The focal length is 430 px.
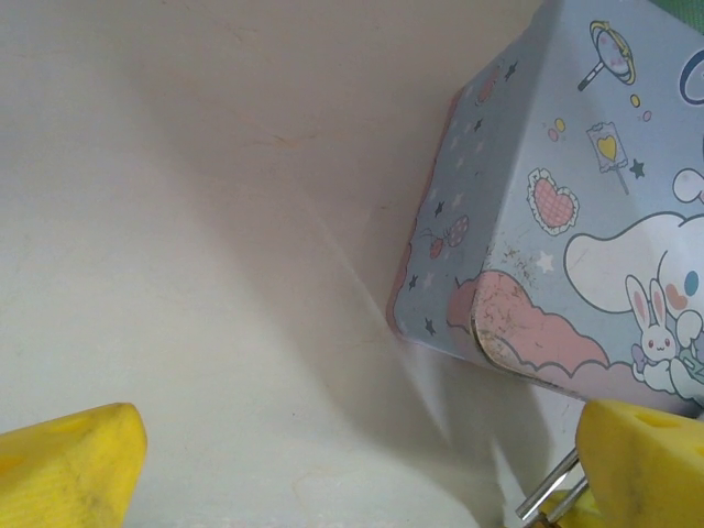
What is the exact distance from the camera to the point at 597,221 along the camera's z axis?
126 millimetres

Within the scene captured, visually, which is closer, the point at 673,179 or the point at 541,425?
the point at 673,179

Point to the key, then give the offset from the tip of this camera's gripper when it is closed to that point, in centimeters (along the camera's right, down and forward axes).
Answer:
(538, 501), offset (7.9, 6.8, 9.2)

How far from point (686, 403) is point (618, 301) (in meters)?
0.04

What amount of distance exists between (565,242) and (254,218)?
113 mm

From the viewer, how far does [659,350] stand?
130mm

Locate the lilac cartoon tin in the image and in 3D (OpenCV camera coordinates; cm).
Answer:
(573,221), at (6.4, -1.2, 12.4)

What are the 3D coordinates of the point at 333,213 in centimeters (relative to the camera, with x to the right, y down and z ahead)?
(-0.8, -2.1, 18.3)

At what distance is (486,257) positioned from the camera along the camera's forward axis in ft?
0.39

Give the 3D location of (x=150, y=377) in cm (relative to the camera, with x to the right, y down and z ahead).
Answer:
(-7.5, 4.2, 15.9)

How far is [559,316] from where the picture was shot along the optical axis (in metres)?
0.12

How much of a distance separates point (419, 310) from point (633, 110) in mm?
93

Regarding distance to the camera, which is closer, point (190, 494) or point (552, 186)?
point (552, 186)

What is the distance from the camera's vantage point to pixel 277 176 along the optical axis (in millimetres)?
178

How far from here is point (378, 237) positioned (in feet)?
0.61

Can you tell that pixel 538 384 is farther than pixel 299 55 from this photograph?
No

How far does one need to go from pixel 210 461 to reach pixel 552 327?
13.0 centimetres

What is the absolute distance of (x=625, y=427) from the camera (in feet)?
0.26

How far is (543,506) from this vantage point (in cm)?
18.8
